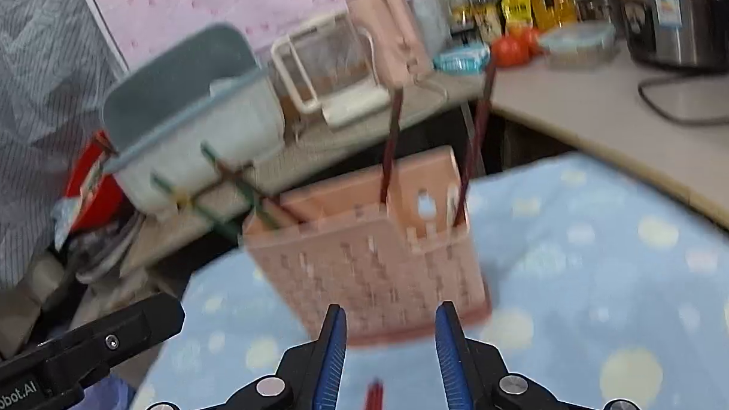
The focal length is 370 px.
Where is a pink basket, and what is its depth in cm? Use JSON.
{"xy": [389, 264], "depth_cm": 28.6}
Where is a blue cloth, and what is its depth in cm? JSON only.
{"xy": [619, 293], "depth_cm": 28.7}
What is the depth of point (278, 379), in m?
0.081
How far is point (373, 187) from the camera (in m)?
0.316
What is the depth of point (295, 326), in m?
0.405
